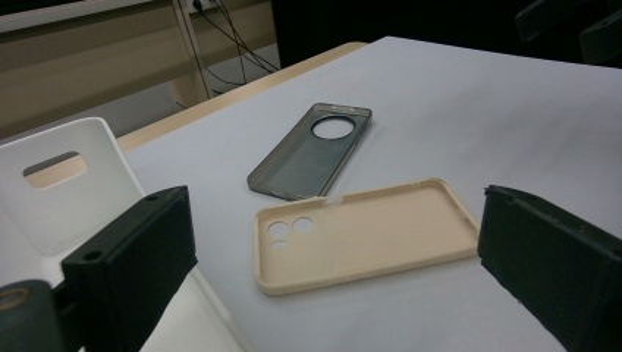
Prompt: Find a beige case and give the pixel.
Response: (367, 236)

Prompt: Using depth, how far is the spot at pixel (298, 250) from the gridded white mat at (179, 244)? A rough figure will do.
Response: The camera can't see the gridded white mat from here.

